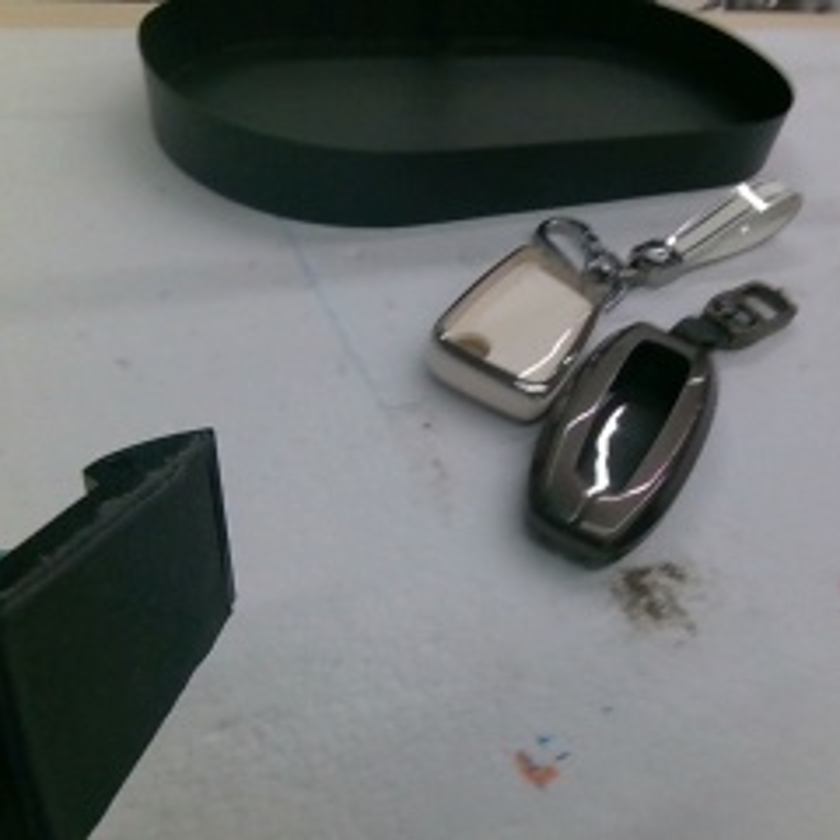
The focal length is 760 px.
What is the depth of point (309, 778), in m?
0.147
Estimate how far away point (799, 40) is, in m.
0.512
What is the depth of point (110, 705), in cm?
6.7
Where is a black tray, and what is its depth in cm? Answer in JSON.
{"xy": [358, 113], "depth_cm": 32.6}
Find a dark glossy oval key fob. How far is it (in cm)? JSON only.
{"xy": [624, 428], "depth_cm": 20.7}
